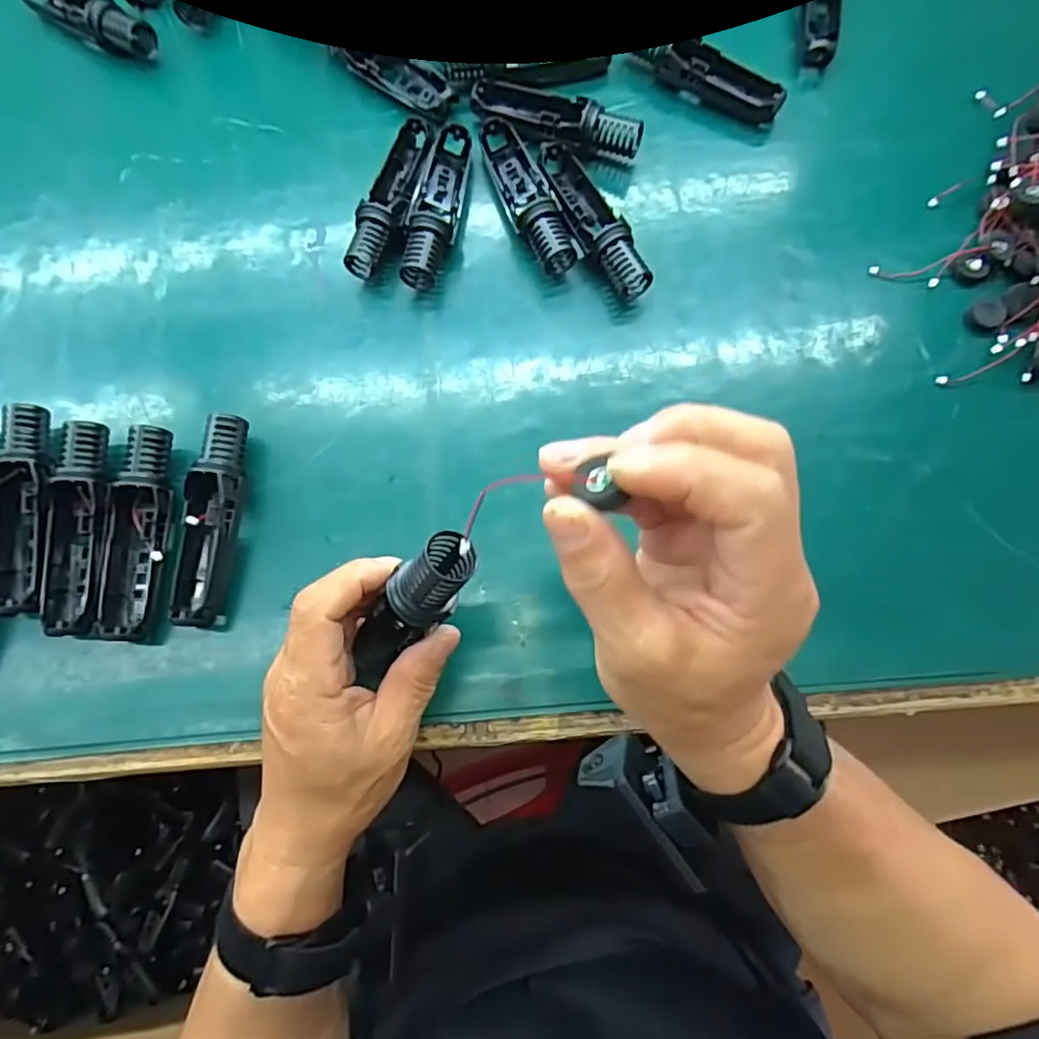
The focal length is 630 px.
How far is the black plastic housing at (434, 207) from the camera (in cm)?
42.0
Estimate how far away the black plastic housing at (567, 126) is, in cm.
43.5
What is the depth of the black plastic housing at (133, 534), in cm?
36.0
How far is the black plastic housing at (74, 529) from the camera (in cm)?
36.5
